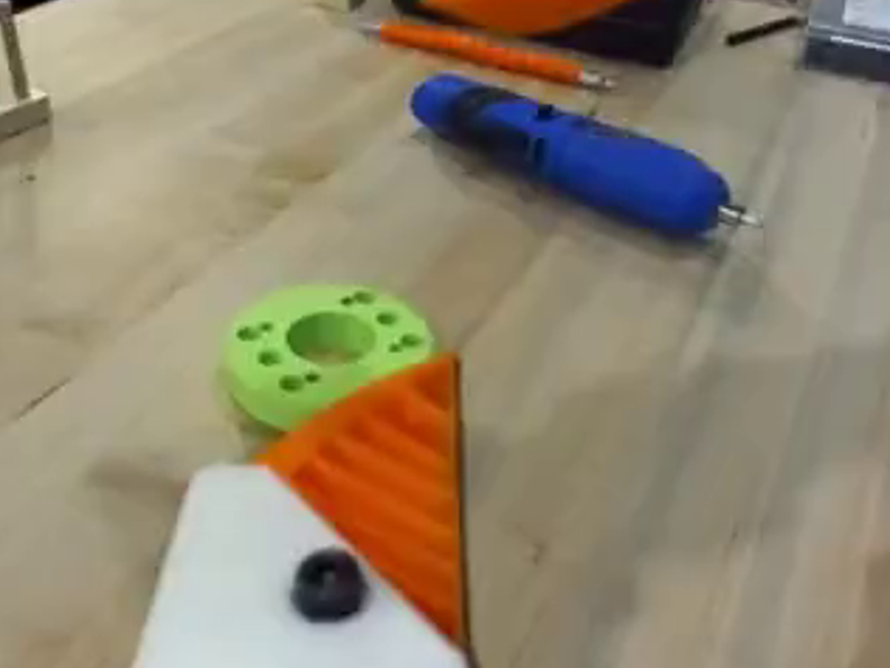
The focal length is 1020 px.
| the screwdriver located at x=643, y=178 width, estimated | 43 millimetres |
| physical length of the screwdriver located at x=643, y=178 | 220 millimetres |
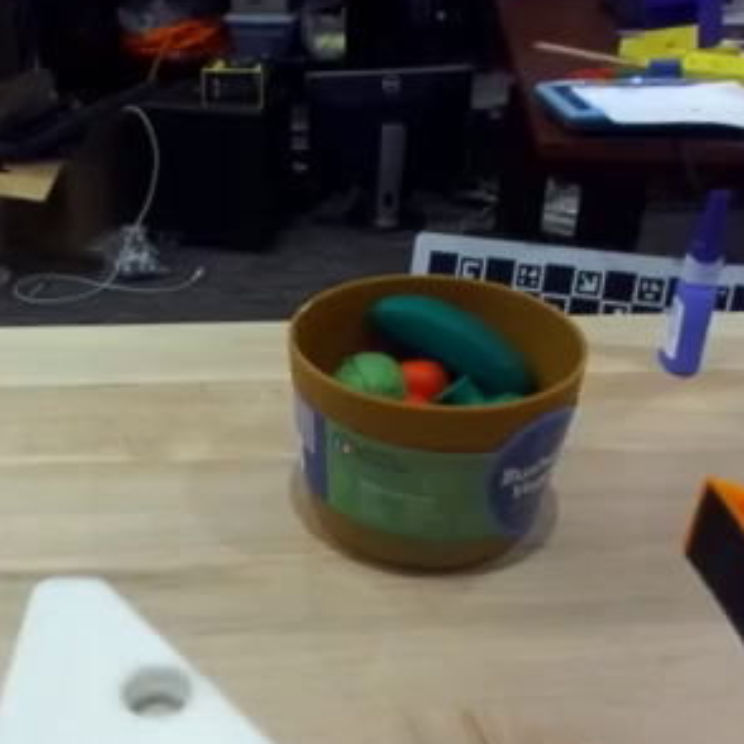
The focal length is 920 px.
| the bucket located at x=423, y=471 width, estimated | 123 millimetres |
